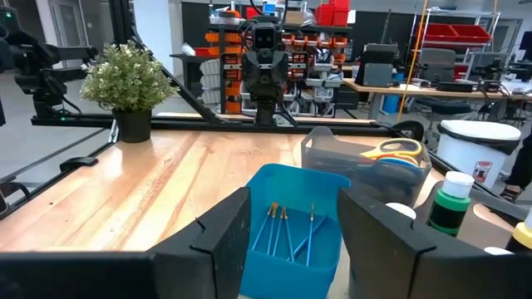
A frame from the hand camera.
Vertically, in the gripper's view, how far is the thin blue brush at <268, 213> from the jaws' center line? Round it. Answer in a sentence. Viewed through the wrist-mounted camera, the thin blue brush at <268, 213> is displaced vertically from the gripper's boresight by 7 inches down.
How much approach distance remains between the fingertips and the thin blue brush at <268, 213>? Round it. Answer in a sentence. Along where the gripper points, the separation between its tips and the thin blue brush at <268, 213> is 10 inches.
